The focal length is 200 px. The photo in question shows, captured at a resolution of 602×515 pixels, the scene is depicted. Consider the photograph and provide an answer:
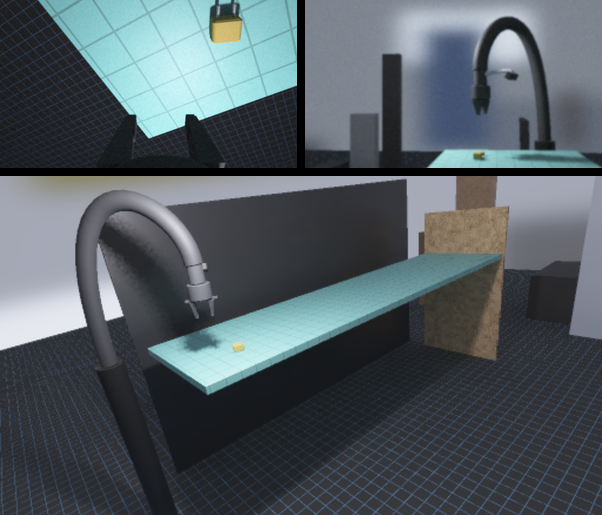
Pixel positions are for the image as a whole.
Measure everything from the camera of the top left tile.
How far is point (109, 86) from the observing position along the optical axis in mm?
332

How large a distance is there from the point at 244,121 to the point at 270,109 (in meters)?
0.177

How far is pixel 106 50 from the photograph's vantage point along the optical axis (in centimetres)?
29.8

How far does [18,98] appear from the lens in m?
1.311

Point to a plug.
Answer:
[225,26]

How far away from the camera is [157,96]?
336 mm

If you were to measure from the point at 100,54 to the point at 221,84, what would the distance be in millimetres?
192

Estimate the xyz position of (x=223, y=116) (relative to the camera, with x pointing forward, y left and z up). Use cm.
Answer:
(126.9, -48.4, -20.8)

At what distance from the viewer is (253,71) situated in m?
0.296

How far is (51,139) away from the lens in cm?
150.5

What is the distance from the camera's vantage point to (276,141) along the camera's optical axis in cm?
135.8

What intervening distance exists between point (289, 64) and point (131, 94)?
24.8cm

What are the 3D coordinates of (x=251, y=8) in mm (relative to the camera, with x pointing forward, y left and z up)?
(248, -131, 97)

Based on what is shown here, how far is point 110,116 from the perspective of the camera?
4.393 feet
